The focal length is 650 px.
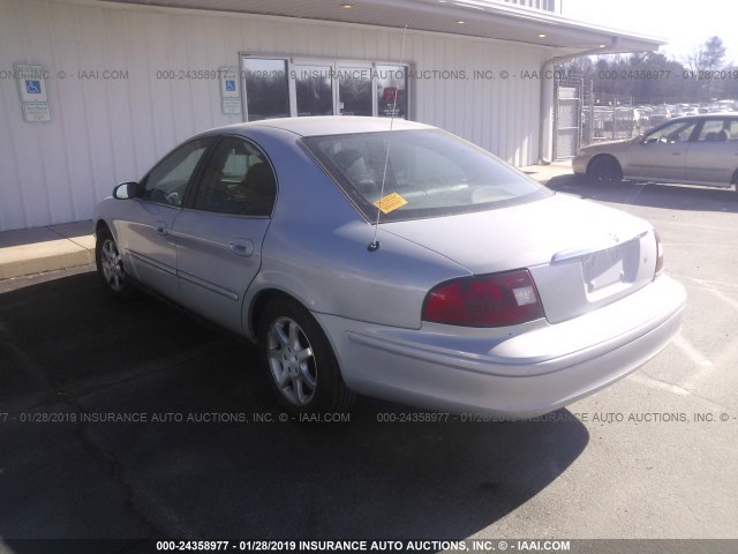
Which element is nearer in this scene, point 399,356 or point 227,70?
point 399,356

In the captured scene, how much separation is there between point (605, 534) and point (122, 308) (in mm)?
4335

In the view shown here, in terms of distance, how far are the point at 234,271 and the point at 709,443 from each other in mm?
2674

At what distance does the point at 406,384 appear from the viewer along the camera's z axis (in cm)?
288

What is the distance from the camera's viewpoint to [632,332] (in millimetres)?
3027

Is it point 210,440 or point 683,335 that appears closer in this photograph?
point 210,440

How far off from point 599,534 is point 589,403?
3.99ft

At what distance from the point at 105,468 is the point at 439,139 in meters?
2.68

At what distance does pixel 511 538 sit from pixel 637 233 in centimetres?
168

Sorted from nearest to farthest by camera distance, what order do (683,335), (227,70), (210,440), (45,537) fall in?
1. (45,537)
2. (210,440)
3. (683,335)
4. (227,70)

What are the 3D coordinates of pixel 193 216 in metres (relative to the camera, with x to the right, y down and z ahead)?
(-1.13, -0.39, 4.20)

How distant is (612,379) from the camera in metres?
2.97

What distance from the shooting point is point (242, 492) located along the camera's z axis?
9.73ft

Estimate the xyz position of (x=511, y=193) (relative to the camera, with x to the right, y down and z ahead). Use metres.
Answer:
(0.80, -0.47, 3.68)

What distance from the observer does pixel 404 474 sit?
308cm

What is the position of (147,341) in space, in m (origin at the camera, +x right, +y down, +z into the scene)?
(-1.65, 0.48, 4.86)

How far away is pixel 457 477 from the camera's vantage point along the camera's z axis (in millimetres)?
3057

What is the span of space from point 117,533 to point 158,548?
0.72 feet

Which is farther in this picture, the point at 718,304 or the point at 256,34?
the point at 256,34

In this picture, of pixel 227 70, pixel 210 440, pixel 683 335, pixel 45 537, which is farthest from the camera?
pixel 227 70

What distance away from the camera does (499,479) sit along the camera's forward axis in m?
3.03

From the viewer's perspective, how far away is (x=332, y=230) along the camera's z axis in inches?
126

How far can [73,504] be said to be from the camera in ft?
9.45
